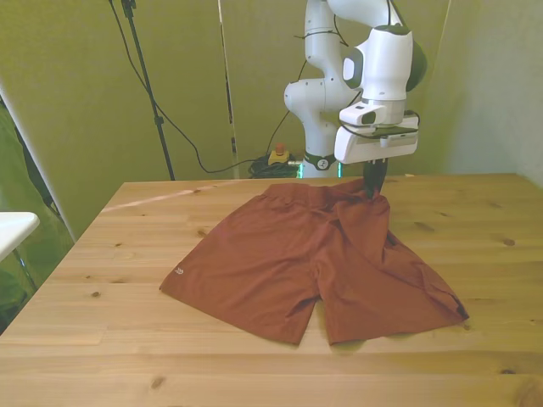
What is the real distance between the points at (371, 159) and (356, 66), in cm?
19.2
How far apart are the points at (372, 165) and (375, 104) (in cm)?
13.3
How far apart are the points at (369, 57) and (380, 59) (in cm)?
2.8
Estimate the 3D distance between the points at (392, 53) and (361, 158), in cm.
20.2
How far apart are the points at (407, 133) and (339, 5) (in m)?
0.348
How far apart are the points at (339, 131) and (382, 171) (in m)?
0.142
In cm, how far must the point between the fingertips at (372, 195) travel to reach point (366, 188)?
2.1
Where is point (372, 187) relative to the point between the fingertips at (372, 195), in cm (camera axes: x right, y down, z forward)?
-0.5, -1.7, -2.4
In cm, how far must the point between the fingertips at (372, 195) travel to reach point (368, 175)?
5.7
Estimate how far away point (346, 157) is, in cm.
67.3
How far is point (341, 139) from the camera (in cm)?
67.4
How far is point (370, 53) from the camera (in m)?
0.631
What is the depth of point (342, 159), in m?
0.679
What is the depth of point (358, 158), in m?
0.688
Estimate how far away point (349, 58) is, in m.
0.694
